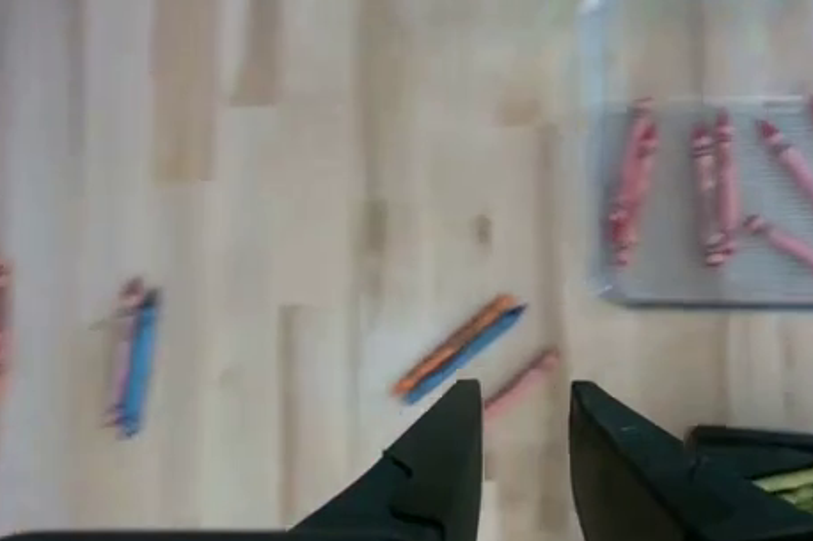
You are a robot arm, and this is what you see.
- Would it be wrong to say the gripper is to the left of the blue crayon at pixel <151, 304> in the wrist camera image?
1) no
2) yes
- 2
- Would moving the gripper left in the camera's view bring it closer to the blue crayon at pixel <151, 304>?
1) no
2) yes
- 2
